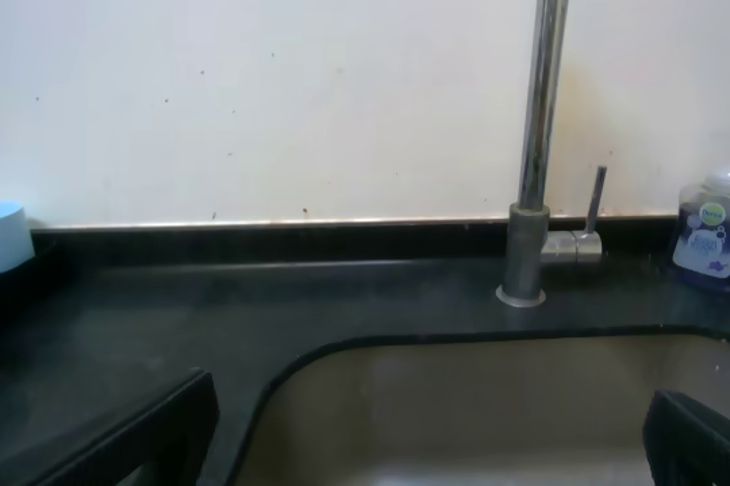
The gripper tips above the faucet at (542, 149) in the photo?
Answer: No.
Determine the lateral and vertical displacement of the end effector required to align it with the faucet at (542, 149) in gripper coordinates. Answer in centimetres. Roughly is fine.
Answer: 9 centimetres to the right and 3 centimetres down.
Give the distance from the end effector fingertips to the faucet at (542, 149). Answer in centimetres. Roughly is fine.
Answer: 33 centimetres.
